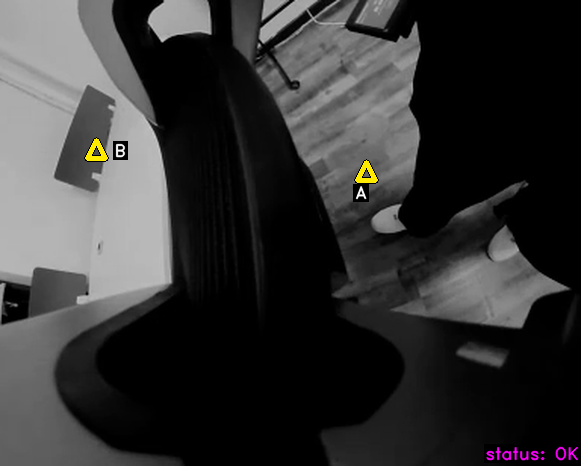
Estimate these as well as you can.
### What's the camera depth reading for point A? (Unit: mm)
1120 mm or so.

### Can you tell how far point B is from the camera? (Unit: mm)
I'd say 917 mm.

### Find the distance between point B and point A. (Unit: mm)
Somewhere around 1483 mm.

